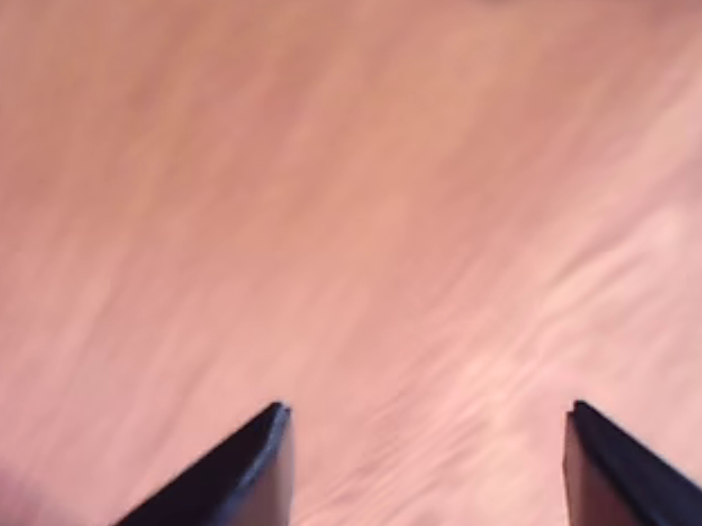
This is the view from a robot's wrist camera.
The range from the camera to the spot at (655, 306) is 0.282m.
The camera's distance to the spot at (174, 174) comes out to 0.290m.
The 3D distance between the spot at (655, 306) and the spot at (97, 243) comes to 0.159m.
distance from the spot at (174, 174) to the spot at (583, 183) is roughly 0.114m
